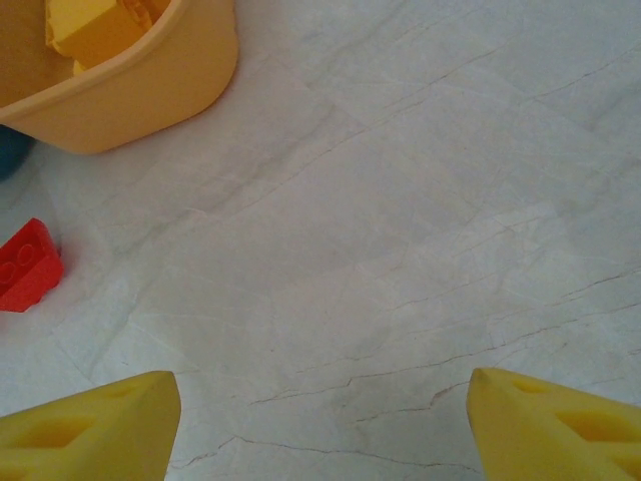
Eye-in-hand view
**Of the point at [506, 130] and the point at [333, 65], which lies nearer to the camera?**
the point at [506, 130]

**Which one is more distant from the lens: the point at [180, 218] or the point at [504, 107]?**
the point at [180, 218]

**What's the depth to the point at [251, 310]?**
195 millimetres

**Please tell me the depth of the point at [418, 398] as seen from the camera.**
161 millimetres

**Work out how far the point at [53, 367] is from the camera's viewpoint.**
226 millimetres

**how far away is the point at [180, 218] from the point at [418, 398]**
156 millimetres

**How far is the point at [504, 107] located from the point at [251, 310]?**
154 millimetres

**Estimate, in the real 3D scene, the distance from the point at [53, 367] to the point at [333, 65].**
235 millimetres

